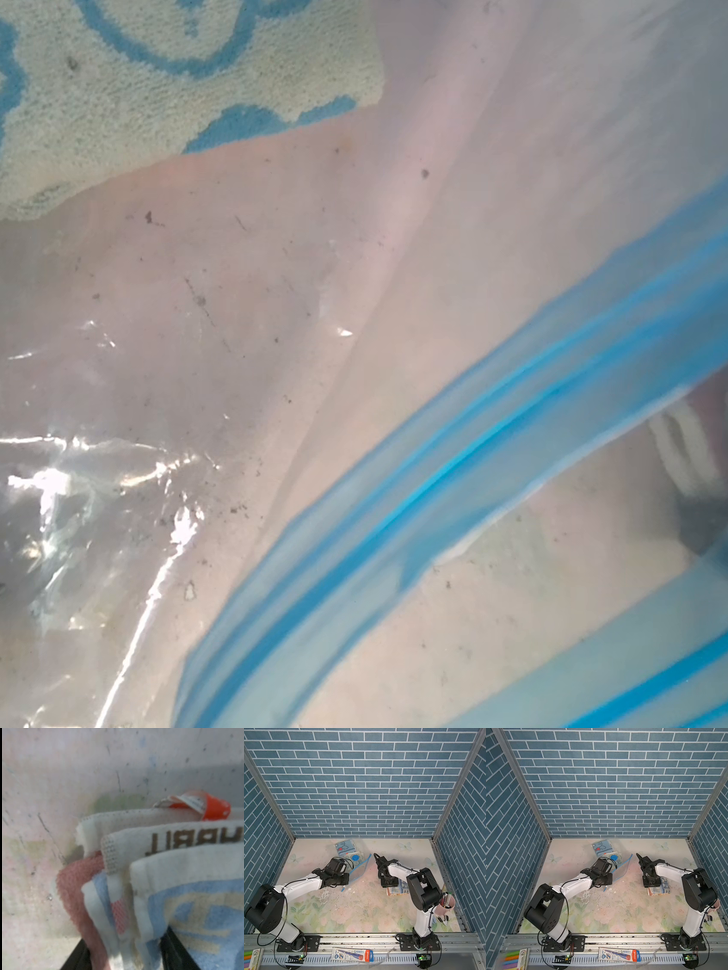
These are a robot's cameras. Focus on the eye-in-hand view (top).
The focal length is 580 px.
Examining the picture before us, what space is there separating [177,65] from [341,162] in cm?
5.8

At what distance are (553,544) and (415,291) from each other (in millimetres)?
99

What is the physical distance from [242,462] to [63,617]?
0.210 feet

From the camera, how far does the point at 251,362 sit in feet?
0.559

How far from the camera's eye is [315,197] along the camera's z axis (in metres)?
0.189

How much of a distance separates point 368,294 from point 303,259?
0.082 ft

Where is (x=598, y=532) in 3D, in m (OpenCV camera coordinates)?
(0.080, 0.059, 0.248)

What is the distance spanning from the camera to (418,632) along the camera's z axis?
0.647 ft

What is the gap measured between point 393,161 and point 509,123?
0.053 meters

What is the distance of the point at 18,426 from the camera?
0.422 ft

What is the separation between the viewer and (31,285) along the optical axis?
13.4 cm

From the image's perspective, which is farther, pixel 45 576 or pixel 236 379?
pixel 236 379

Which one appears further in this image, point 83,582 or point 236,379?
point 236,379

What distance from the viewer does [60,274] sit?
0.455 ft

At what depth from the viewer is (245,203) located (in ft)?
0.569

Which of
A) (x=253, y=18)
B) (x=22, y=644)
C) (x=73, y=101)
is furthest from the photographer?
(x=253, y=18)

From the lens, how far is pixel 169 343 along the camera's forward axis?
0.510 feet

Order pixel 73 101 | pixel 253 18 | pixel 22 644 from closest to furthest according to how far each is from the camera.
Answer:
1. pixel 22 644
2. pixel 73 101
3. pixel 253 18

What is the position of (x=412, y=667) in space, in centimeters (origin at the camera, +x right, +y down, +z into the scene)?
(1.4, 9.2, 19.4)

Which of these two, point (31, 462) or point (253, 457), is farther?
point (253, 457)

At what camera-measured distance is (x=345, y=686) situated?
17.9 centimetres

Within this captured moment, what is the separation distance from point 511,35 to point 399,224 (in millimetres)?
85

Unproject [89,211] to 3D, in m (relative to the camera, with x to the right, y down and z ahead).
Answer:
(-0.073, -0.039, 0.145)
